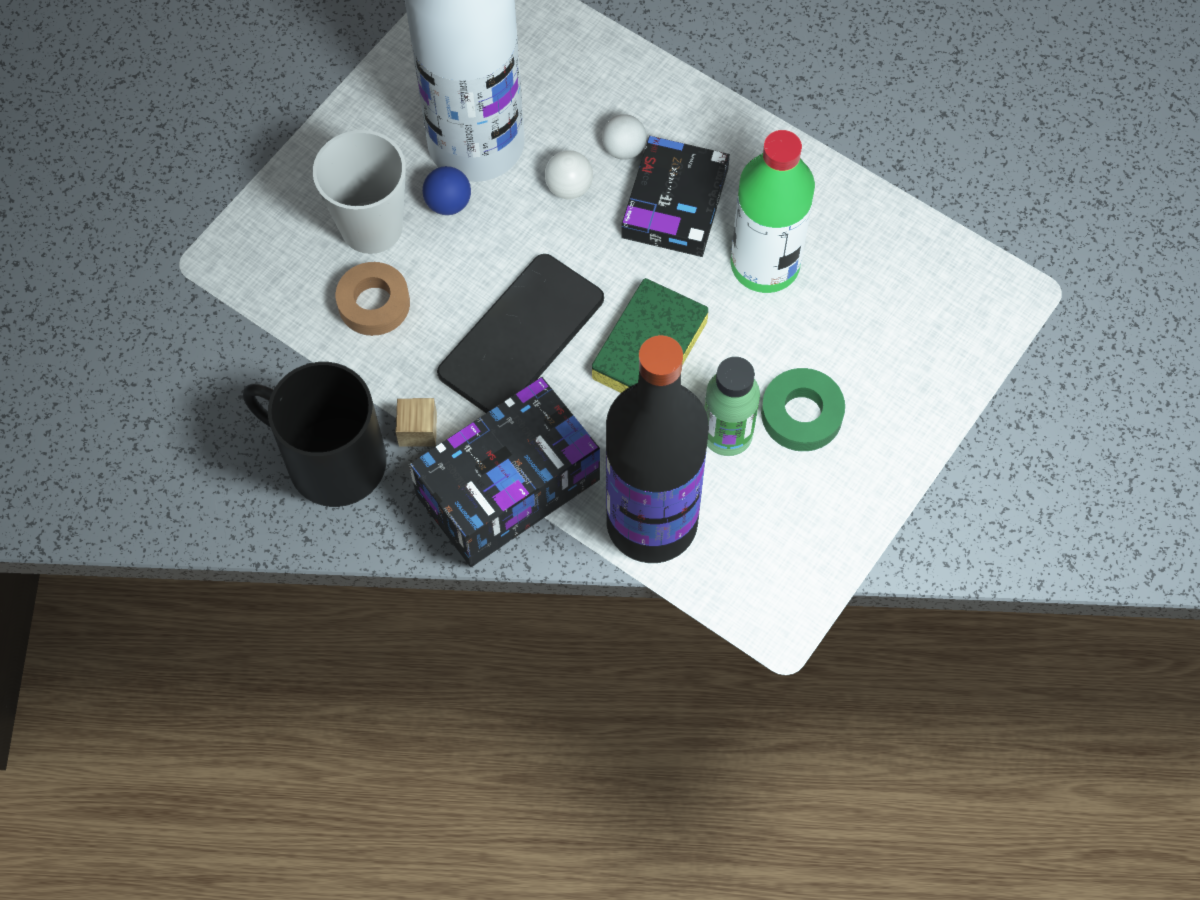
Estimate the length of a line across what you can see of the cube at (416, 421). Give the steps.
Physical span ~ 3.9 cm
Endpoints: (416, 398), (416, 445)
Span in the image = 445 - 398 = 47 px
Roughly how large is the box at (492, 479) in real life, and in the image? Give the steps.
Physical span ~ 14.1 cm
Endpoints: (434, 519), (578, 421)
Span in the image = sqrt((578 - 434)**2 + (519 - 421)**2) = 174 px
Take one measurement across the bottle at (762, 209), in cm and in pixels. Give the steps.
Physical span ~ 6.0 cm
Endpoints: (737, 205), (809, 217)
Span in the image = sqrt((809 - 737)**2 + (217 - 205)**2) = 73 px
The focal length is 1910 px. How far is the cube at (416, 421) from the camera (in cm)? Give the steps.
Distance = focal length * physical span / span in the image = 1910 * 3.9 / 47 = 158.5 cm
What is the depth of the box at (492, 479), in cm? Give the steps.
Distance = focal length * physical span / span in the image = 1910 * 14.1 / 174 = 154.8 cm
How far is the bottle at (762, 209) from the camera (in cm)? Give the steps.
Distance = focal length * physical span / span in the image = 1910 * 6.0 / 73 = 157.0 cm
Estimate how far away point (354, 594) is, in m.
2.258
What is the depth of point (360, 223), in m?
1.618
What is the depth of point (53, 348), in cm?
164.5
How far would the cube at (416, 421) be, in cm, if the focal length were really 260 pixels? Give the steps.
Distance = focal length * physical span / span in the image = 260 * 3.9 / 47 = 21.6 cm
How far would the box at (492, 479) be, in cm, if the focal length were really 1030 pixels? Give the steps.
Distance = focal length * physical span / span in the image = 1030 * 14.1 / 174 = 83.5 cm
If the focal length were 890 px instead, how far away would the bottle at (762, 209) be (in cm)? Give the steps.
Distance = focal length * physical span / span in the image = 890 * 6.0 / 73 = 73.2 cm
